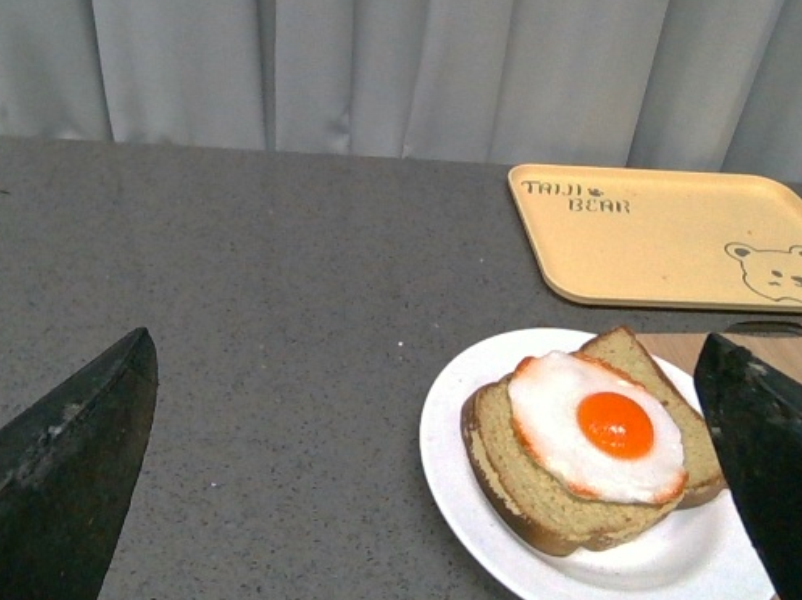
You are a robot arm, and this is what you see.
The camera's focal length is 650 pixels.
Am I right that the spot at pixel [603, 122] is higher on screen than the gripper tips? Yes.
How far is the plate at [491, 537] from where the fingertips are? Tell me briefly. The distance from the fingertips to the plate at [491, 537] is 27.4 cm.
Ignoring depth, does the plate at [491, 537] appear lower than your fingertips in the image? Yes.
